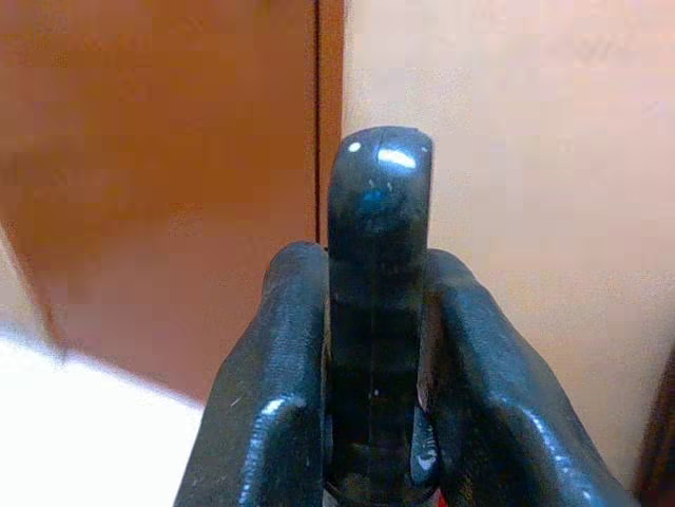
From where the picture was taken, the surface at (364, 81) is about 48.5 centimeters away.
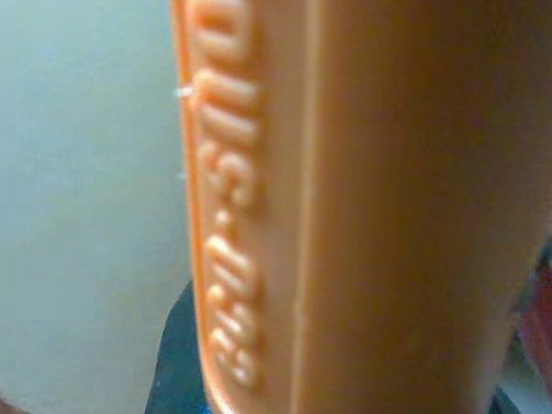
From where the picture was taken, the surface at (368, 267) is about 5.2 centimeters away.
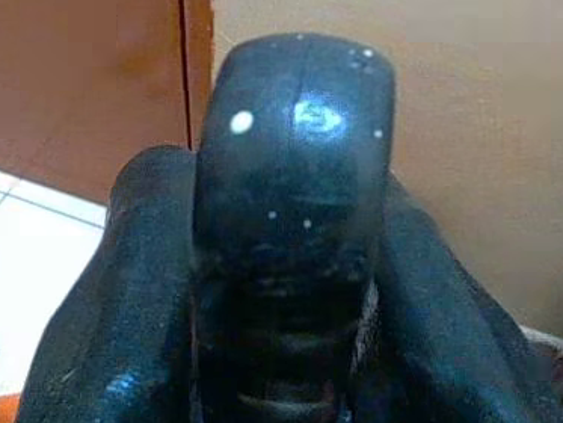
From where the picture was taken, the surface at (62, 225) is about 100.9 centimeters away.
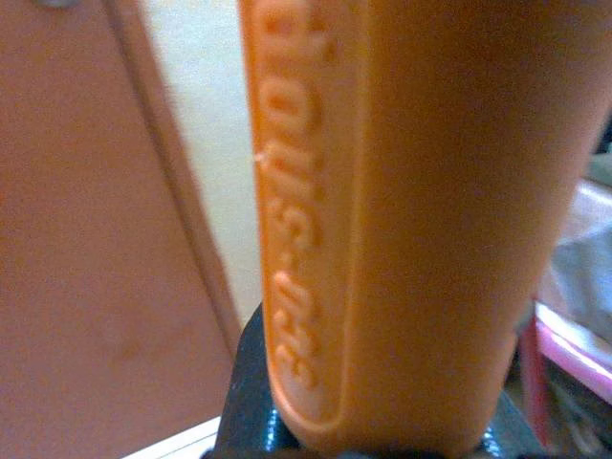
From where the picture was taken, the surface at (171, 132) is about 56.8 centimeters away.
